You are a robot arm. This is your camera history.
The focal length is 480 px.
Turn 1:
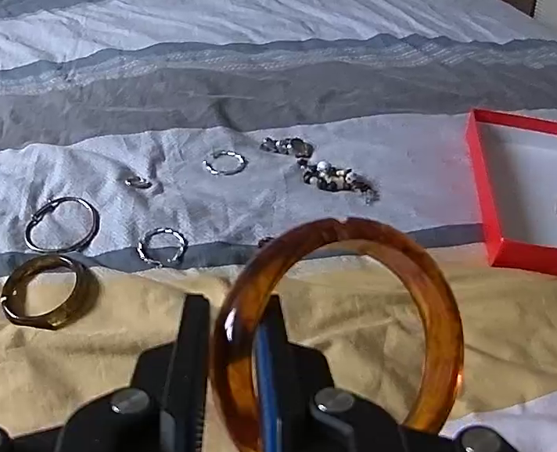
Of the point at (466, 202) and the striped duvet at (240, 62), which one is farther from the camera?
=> the striped duvet at (240, 62)
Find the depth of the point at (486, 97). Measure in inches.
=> 23.5 inches
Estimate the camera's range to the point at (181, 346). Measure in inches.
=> 3.9 inches
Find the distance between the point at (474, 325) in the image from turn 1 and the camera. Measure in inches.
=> 13.7 inches
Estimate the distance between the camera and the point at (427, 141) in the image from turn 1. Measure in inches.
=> 20.5 inches
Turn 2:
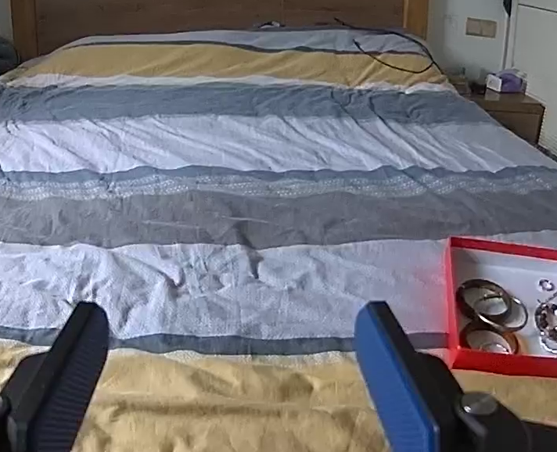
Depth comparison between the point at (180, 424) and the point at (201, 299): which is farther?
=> the point at (201, 299)
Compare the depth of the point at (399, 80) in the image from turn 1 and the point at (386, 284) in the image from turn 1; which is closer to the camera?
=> the point at (386, 284) in the image from turn 1
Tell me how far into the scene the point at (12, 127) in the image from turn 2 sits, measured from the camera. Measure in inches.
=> 42.6 inches
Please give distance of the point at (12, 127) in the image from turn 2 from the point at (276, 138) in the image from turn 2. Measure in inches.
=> 26.7 inches
